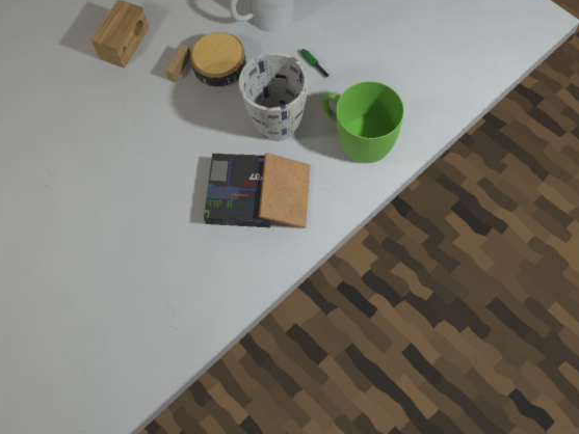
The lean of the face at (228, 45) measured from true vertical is 90 deg.
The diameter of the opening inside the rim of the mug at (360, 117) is 9.0 centimeters.
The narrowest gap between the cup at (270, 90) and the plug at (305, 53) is 7.0 centimeters.
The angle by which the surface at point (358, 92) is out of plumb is 1 deg.
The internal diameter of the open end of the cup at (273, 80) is 8.6 centimeters.
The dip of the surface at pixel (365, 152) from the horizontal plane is 86 deg.
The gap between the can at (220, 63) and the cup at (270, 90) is 5.8 centimeters.
